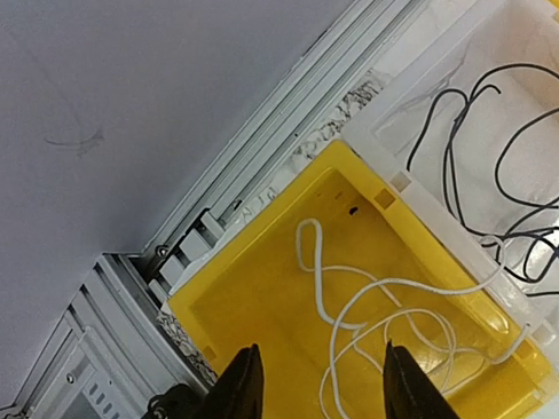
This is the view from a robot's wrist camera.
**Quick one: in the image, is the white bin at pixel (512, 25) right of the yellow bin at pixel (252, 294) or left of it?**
Right

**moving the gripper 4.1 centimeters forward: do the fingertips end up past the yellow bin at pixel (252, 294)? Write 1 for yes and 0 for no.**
0

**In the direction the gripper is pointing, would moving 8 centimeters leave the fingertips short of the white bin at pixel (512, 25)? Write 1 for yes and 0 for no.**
1

